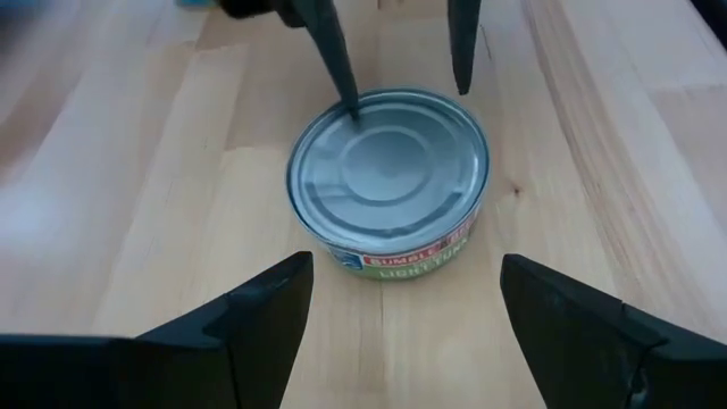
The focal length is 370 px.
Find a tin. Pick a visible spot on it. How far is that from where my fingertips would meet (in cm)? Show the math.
Where the fingertips would meet: pixel (400, 273), depth ~ 11.0 cm
Tin: pixel (387, 177), depth ~ 15.0 cm
Forward = object depth - fingertip depth = 15.0 - 11.0 = 4.0 cm
Right of the fingertips ~ -0.1 cm
Down from the fingertips ~ -3.2 cm
Straight-line distance = sqrt(forward**2 + right**2 + down**2) = sqrt(4.0**2 + (-0.1)**2 + (-3.2)**2) = 5.1 cm
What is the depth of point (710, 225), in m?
0.150
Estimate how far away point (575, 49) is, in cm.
21.1
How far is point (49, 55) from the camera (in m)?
0.301
